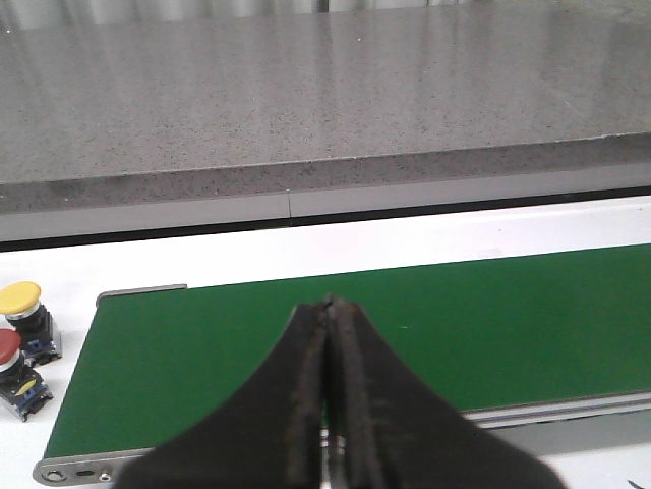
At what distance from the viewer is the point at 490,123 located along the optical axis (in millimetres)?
618

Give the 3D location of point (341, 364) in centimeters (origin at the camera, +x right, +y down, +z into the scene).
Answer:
(0.3, 2.6, 9.3)

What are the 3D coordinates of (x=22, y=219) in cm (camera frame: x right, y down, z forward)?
(-35.7, -0.3, 59.2)

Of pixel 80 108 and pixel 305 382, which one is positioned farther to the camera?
pixel 80 108

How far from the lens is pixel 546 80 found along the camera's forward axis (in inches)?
28.22

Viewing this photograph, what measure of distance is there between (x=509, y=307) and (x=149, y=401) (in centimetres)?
28.6

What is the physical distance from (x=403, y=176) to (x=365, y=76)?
0.794 ft

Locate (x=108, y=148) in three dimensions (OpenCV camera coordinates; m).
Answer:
(-0.264, -0.089, 0.608)

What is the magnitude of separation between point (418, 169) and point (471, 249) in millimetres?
110

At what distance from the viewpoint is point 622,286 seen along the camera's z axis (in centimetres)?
42.2

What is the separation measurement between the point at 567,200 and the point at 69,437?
59.7 centimetres

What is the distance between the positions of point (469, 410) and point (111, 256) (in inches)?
17.34

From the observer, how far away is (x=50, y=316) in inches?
18.62

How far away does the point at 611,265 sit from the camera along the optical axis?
0.443 m

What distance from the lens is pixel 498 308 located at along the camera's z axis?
16.10 inches

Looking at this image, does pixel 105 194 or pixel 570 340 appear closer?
pixel 570 340

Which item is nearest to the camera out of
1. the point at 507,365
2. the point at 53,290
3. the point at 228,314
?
the point at 507,365

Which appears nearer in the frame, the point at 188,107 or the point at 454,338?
the point at 454,338

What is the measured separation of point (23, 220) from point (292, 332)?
0.605 m

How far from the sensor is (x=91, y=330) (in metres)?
0.412

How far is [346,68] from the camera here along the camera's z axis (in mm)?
792

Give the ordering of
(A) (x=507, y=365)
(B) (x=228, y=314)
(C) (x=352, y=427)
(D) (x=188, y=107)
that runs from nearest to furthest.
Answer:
(C) (x=352, y=427) → (A) (x=507, y=365) → (B) (x=228, y=314) → (D) (x=188, y=107)

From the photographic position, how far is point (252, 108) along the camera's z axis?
0.684 m
